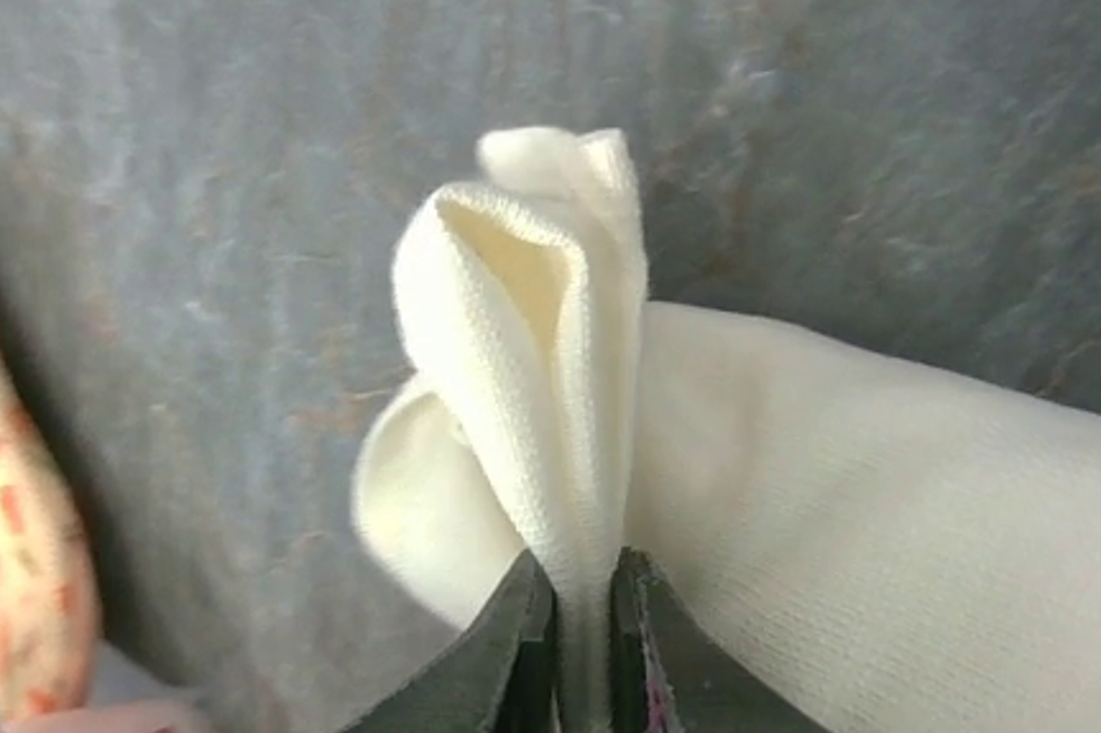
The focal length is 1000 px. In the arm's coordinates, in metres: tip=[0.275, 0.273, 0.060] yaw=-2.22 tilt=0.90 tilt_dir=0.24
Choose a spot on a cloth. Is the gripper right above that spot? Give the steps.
Cloth: at (943, 560)
Spot straight below the gripper: (656, 543)
Gap right in the image ≈ 0.041 m
Gap up in the image ≈ 0.006 m
Image right, in the arm's axes = (cos(yaw), sin(yaw)) = (cos(-2.22), sin(-2.22)) = (-0.605, -0.797)
Image up, in the arm's axes = (-sin(yaw), cos(yaw)) = (0.797, -0.605)
Move = gap right × image right + gap up × image up = 0.041 × (-0.605, -0.797) + 0.006 × (0.797, -0.605) = (-0.020, -0.036) m
Target = tip + move = (0.275, 0.273) + (-0.020, -0.036) = (0.255, 0.237) m
Length of the move = √((-0.020)² + (-0.036)²) = 0.041 m
Lined up (within 0.02 m)? 0.041 ≥ 0.02, so no
